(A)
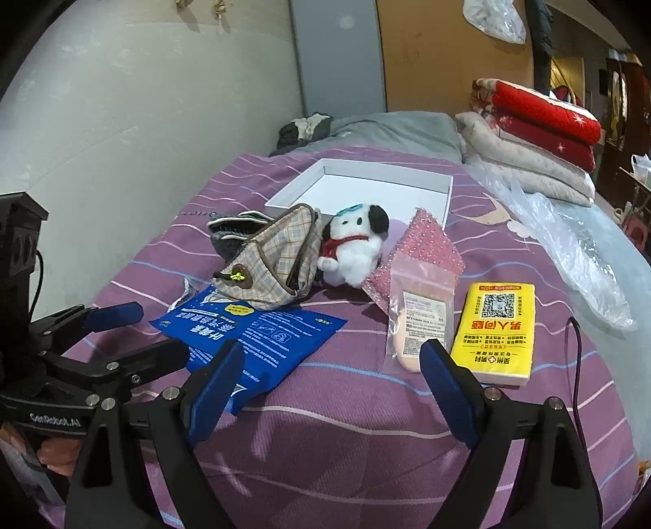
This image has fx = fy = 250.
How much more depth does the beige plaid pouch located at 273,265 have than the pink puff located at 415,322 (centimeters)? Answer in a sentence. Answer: With the pink puff located at 415,322 set to zero depth, the beige plaid pouch located at 273,265 sits at 3.7 centimeters.
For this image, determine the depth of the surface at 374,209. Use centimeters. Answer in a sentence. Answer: From the viewpoint of this photo, the surface at 374,209 is 21.4 centimeters away.
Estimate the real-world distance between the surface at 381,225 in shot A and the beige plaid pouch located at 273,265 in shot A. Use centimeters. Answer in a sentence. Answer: As the crow flies, the surface at 381,225 in shot A to the beige plaid pouch located at 273,265 in shot A is 10.0 centimeters.
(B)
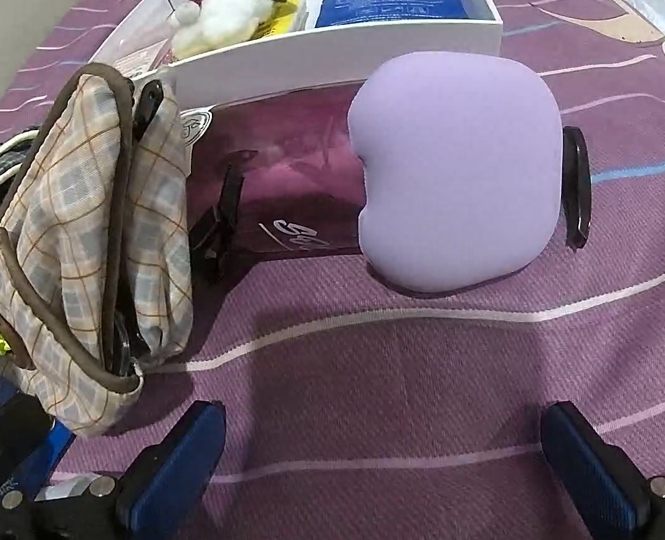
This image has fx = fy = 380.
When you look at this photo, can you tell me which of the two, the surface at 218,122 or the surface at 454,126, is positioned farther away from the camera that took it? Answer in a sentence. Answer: As for the surface at 218,122 and the surface at 454,126, the farther away is the surface at 218,122.
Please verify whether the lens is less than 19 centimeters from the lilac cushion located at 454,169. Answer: Yep
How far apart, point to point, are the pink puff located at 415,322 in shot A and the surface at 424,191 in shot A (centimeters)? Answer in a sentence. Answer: The 3D distance between the pink puff located at 415,322 in shot A and the surface at 424,191 in shot A comes to 32.3 centimeters.
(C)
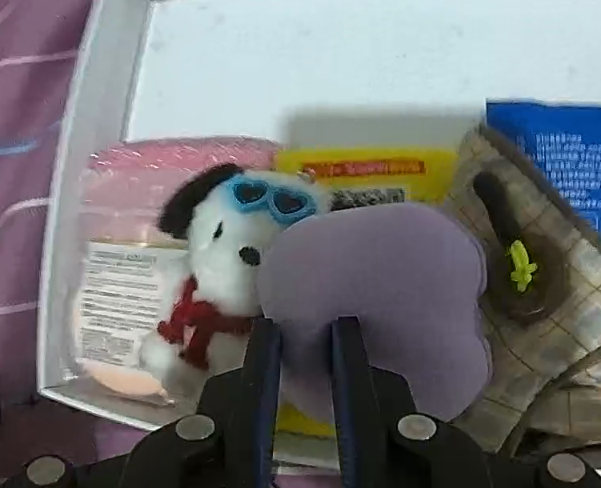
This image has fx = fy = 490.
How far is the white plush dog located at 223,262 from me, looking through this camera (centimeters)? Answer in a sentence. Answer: The white plush dog located at 223,262 is at a depth of 13.9 centimeters.
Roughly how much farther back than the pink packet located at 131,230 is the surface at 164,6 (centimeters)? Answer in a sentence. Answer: From the camera, the surface at 164,6 is more distant than the pink packet located at 131,230 by 4.1 centimeters.
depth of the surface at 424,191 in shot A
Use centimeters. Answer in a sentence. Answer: The z-distance from the camera to the surface at 424,191 in shot A is 42.0 centimeters.
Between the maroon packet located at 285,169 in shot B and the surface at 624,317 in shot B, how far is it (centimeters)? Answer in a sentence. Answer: The real-world distance between the surface at 624,317 in shot B and the maroon packet located at 285,169 in shot B is approximately 10.8 centimeters.
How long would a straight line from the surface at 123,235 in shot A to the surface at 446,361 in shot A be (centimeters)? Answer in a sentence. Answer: distance from the surface at 123,235 in shot A to the surface at 446,361 in shot A is roughly 60.0 centimeters
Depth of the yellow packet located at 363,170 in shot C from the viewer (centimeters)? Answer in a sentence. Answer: The picture puts the yellow packet located at 363,170 in shot C at a depth of 16.4 centimeters.
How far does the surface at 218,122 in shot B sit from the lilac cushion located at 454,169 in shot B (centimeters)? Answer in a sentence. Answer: A string stretched from the lilac cushion located at 454,169 in shot B to the surface at 218,122 in shot B would measure 7.0 centimeters.
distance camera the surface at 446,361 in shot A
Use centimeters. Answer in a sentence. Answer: The surface at 446,361 in shot A appears at a camera distance of 8.7 centimeters.
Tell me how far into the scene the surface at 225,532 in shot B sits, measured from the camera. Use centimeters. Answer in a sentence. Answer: Measured from the camera, the surface at 225,532 in shot B is 8.6 centimeters away.
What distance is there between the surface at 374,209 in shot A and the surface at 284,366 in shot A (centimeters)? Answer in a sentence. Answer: Taking depth into account, the surface at 374,209 in shot A and the surface at 284,366 in shot A are 14.8 centimeters apart.
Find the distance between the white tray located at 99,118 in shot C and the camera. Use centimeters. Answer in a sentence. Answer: The range from the camera to the white tray located at 99,118 in shot C is 19.6 centimeters.
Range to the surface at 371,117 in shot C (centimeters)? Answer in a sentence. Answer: Looking through the camera, the surface at 371,117 in shot C is about 18.5 centimeters away.
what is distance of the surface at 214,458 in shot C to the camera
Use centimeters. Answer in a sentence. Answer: Relative to the camera, the surface at 214,458 in shot C sits at a depth of 7.7 centimeters.
